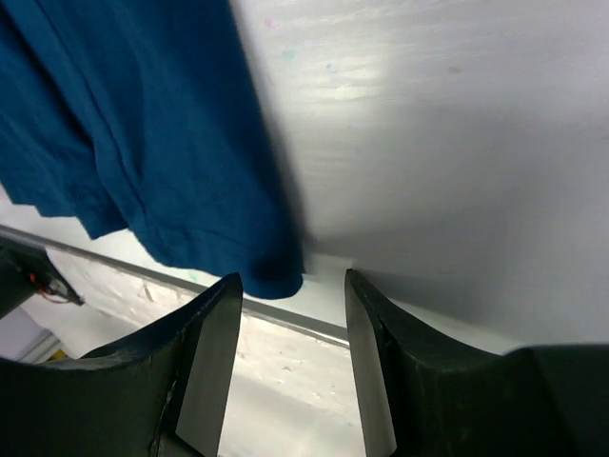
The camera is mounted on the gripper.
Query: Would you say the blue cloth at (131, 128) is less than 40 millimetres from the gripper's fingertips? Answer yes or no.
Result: no
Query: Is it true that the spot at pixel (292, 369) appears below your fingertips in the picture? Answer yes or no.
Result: yes
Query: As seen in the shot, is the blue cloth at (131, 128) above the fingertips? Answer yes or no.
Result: yes
